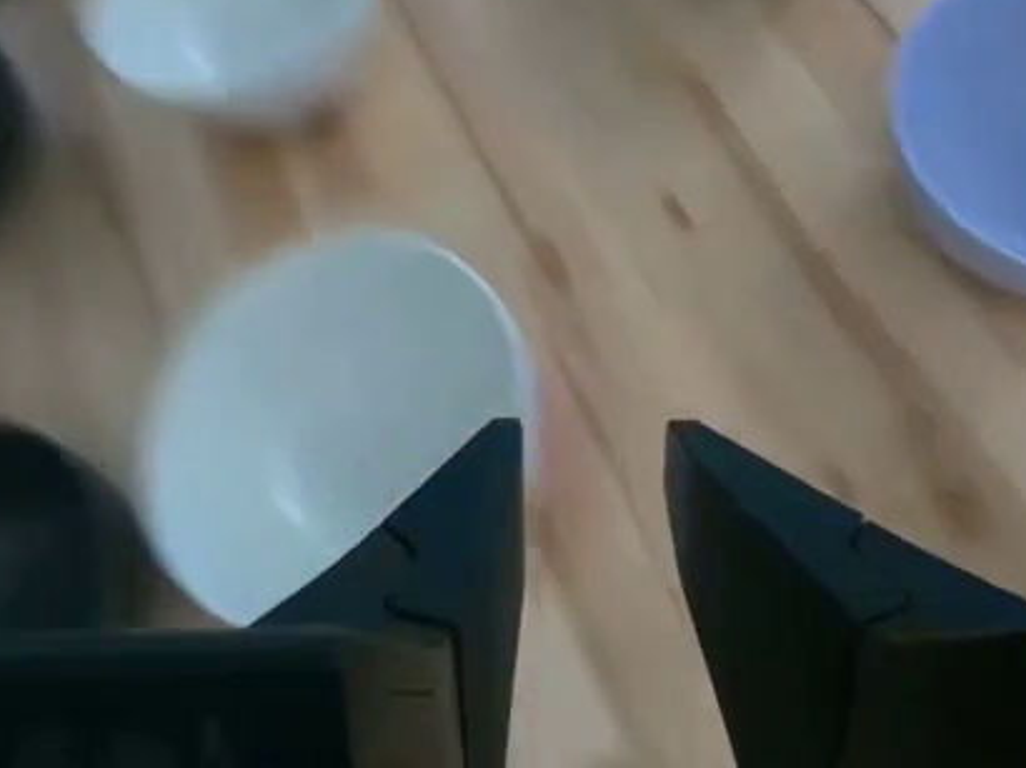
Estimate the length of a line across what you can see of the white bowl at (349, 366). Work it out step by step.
True size ≈ 15.2 cm
Edges: (140, 512), (498, 302)
Size in the image = sqrt((498 - 140)^2 + (512 - 302)^2) = 415 px
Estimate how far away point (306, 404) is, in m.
0.357
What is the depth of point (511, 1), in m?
0.460
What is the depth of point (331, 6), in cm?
45.3
